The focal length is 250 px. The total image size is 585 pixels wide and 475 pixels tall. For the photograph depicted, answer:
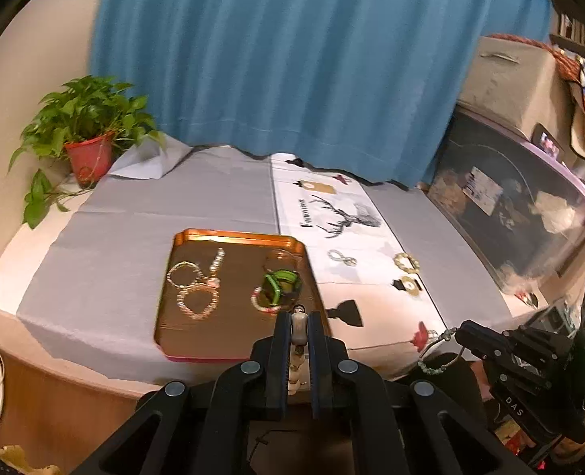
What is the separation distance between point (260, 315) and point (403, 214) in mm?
613

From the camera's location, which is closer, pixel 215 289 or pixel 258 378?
pixel 258 378

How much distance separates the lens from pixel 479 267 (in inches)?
24.85

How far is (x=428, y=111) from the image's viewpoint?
0.72m

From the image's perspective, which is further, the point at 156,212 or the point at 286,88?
the point at 286,88

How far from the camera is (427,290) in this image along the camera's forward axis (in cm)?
49.3

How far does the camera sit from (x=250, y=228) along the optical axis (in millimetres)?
523

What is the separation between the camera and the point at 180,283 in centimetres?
36.7

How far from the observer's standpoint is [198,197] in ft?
1.86

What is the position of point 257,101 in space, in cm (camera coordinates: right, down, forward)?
(-11.1, -42.8, 69.1)

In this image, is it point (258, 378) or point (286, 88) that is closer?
point (258, 378)

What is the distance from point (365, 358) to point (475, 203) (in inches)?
27.76

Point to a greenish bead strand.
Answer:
(436, 354)

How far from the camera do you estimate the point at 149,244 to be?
416 millimetres

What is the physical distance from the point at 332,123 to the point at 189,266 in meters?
0.60

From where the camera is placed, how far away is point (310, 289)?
16.67 inches

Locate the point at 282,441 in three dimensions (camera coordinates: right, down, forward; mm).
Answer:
(-36, 636, 582)

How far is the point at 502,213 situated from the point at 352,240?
0.53 m
